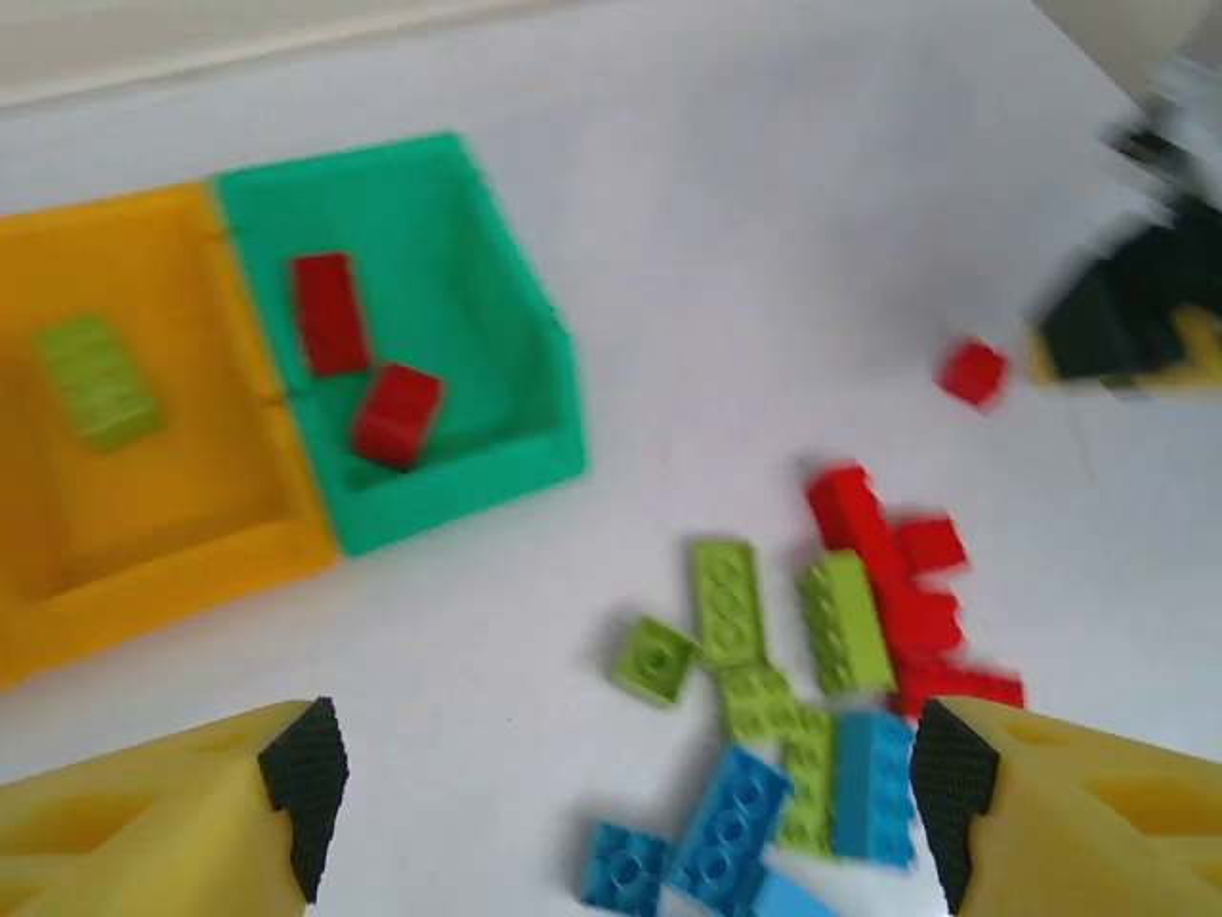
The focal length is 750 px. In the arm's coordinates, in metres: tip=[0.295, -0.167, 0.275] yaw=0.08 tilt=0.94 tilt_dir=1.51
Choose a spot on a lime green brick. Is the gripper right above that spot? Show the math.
Lime green brick: pixel (842, 616)
Where the gripper would land: (513, 816)
Error right in the picture ≈ 0.148 m
Error up in the picture ≈ 0.085 m
Picture right, in the arm's axes = (cos(yaw), sin(yaw)) = (cos(0.08), sin(0.08)) = (0.997, 0.080)
Picture up, in the arm's axes = (-sin(yaw), cos(yaw)) = (-0.080, 0.997)
Move = error right * picture right + error up * picture up = 0.148 * (0.997, 0.080) + 0.085 * (-0.080, 0.997) = (0.141, 0.097) m
Goal = tip + move = (0.295, -0.167) + (0.141, 0.097) = (0.436, -0.070) m
Distance to move = sqrt(0.141^2 + 0.097^2) = 0.171 m
Lined up (within 0.02 m)? 0.171 >= 0.02, so no
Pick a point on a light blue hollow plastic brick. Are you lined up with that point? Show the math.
Light blue hollow plastic brick: pixel (625, 864)
Where the gripper would land: (513, 816)
Error right in the picture ≈ 0.045 m
Error up in the picture ≈ -0.018 m
Picture right, in the arm's axes = (cos(yaw), sin(yaw)) = (cos(0.08), sin(0.08)) = (0.997, 0.080)
Picture up, in the arm's axes = (-sin(yaw), cos(yaw)) = (-0.080, 0.997)
Move = error right * picture right + error up * picture up = 0.045 * (0.997, 0.080) + (-0.018) * (-0.080, 0.997) = (0.046, -0.014) m
Goal = tip + move = (0.295, -0.167) + (0.046, -0.014) = (0.341, -0.181) m
Distance to move = sqrt(0.046^2 + (-0.014)^2) = 0.048 m
Lined up (within 0.02 m)? 0.048 >= 0.02, so no
